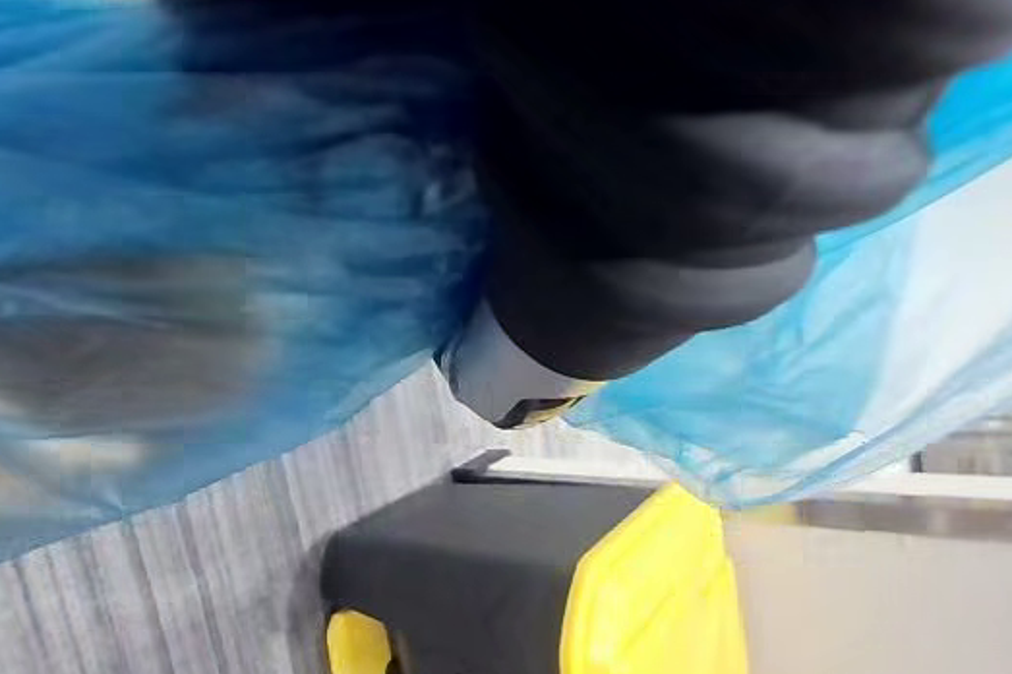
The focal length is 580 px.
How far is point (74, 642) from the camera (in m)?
0.537
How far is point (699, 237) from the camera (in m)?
0.062
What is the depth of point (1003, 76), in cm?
9.4
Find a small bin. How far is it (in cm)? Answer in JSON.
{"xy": [513, 616], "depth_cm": 53.3}
